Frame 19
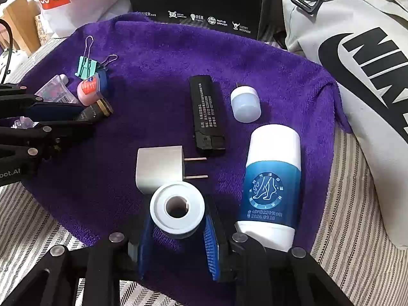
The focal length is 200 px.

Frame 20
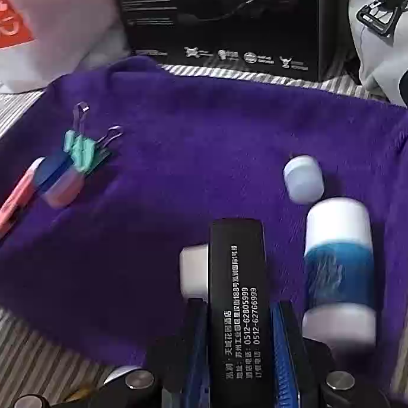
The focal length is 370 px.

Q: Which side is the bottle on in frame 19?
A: right
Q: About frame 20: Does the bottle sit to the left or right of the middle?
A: right
